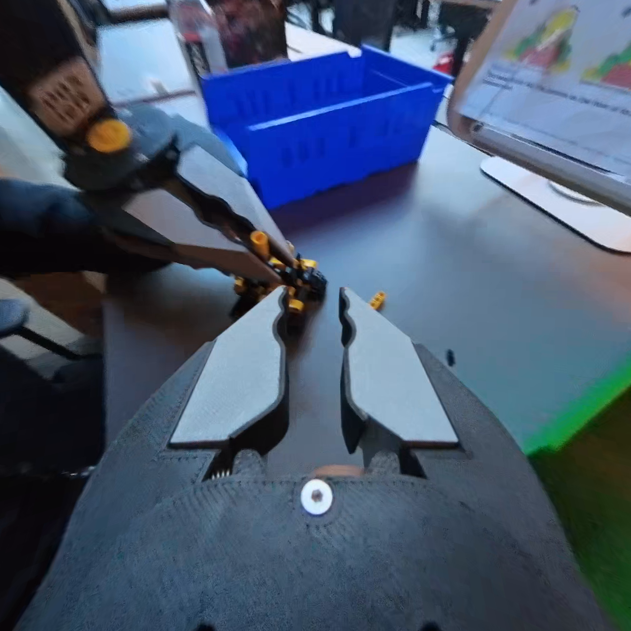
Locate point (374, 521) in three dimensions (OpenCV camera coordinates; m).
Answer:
(0.010, 0.036, 0.047)

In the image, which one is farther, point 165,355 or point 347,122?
point 347,122

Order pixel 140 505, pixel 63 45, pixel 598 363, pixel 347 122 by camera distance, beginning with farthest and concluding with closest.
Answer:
pixel 347 122 > pixel 598 363 > pixel 63 45 > pixel 140 505

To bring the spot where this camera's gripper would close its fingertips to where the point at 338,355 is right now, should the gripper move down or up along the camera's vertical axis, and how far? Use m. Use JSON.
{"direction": "down", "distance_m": 0.050}

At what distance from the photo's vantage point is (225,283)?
297mm

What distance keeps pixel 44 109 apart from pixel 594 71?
439 mm

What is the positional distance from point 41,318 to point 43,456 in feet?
4.79

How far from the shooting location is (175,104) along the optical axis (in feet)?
2.00

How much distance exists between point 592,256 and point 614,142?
0.11 metres

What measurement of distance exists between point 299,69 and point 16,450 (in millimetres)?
613

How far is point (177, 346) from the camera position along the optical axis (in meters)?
0.25

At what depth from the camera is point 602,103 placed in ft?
0.81

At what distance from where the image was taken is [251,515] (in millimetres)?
47

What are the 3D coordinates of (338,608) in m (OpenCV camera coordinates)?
(0.003, 0.042, 0.038)

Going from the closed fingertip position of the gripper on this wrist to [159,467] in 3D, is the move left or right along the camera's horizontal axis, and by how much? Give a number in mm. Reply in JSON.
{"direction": "left", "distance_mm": 34}

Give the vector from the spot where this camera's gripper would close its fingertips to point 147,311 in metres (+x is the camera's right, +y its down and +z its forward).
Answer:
(-0.177, 0.009, 0.127)

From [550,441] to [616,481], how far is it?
0.470 feet

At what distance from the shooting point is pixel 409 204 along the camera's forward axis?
36.1 centimetres

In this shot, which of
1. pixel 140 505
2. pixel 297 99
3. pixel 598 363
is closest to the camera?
pixel 140 505

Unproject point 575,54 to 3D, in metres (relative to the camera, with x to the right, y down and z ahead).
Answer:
(0.251, -0.252, 0.255)

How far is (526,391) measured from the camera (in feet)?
0.69

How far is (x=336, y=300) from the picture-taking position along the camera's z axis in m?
0.27

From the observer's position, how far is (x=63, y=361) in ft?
3.70

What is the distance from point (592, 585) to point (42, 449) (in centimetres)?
46.0

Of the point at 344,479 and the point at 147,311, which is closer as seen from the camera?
the point at 344,479

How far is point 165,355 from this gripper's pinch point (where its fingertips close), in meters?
0.18

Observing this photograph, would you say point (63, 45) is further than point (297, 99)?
No
